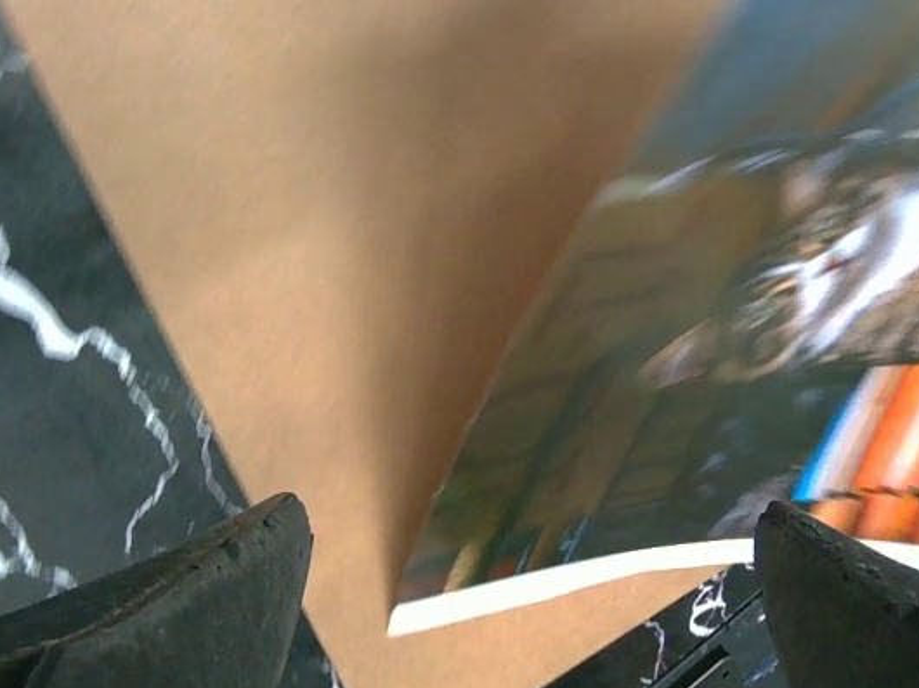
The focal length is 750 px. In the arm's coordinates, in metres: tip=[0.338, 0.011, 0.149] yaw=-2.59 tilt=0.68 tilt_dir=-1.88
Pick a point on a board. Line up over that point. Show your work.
Board: at (340, 259)
Spot straight below the gripper: (328, 330)
Offset right in the picture ≈ 0.007 m
Offset up in the picture ≈ 0.023 m
Picture right, in the arm's axes = (cos(yaw), sin(yaw)) = (cos(-2.59), sin(-2.59)) = (-0.852, -0.524)
Picture up, in the arm's axes = (-sin(yaw), cos(yaw)) = (0.524, -0.852)
Move = offset right * picture right + offset up * picture up = 0.007 * (-0.852, -0.524) + 0.023 * (0.524, -0.852) = (0.006, -0.023) m
Goal = tip + move = (0.338, 0.011) + (0.006, -0.023) = (0.344, -0.012) m
Length of the move = sqrt(0.006^2 + (-0.023)^2) = 0.024 m
Lined up to begin with (within 0.02 m)? 0.024 >= 0.02, so no
